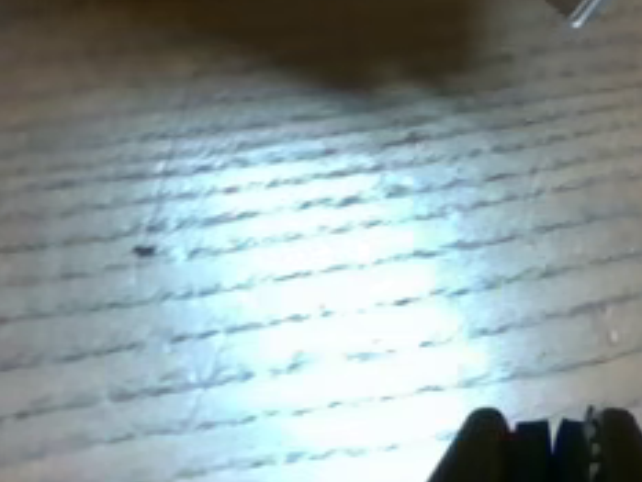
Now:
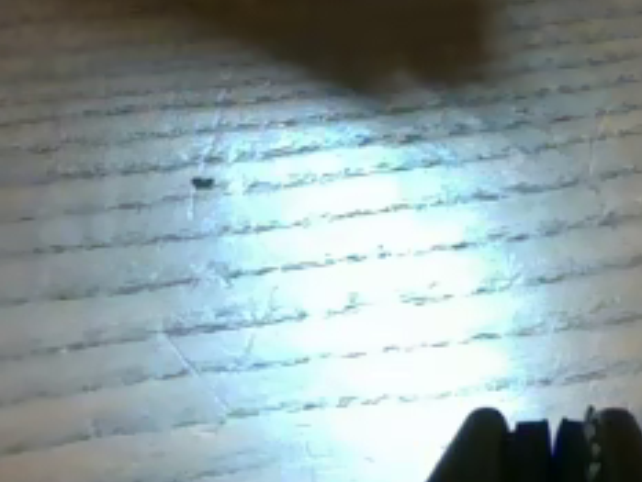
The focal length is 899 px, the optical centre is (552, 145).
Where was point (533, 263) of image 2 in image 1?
[474, 315]
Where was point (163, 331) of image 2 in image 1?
[109, 397]
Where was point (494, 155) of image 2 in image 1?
[431, 214]
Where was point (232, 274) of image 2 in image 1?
[176, 338]
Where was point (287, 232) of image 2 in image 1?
[230, 295]
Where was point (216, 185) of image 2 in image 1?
[157, 253]
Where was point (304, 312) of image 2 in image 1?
[250, 372]
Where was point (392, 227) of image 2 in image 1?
[334, 286]
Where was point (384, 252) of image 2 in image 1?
[327, 310]
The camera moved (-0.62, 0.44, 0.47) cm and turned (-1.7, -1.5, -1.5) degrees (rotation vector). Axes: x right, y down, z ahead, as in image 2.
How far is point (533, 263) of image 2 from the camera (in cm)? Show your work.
Match in image 1: (474, 315)
Lens distortion: small
Without the rotation = (474, 315) rotated by (1.7, 1.5, 1.5) degrees = (494, 285)
Disparity in x = 494 − 533 = -39 px
Pixels from centre = 494 − 552 = -58 px
Depth = (focal length × move right − pixels from centre × move ahead) / disparity = (899 × (-0.62) − (-58) × 0.47) / (-39) = (-557.38 − (-27.26)) / (-39) = -530.12 / (-39) = 13.6 cm
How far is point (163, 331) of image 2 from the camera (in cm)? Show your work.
Match in image 1: (109, 397)
Lens distortion: small
Without the rotation = (109, 397) rotated by (1.7, 1.5, 1.5) degrees = (135, 354)
Disparity in x = 135 − 163 = -28 px
Pixels from centre = 135 − 552 = -417 px
Depth = (focal length × move right − pixels from centre × move ahead) / disparity = (899 × (-0.62) − (-417) × 0.47) / (-28) = (-557.38 − (-195.99)) / (-28) = -361.39 / (-28) = 12.9 cm
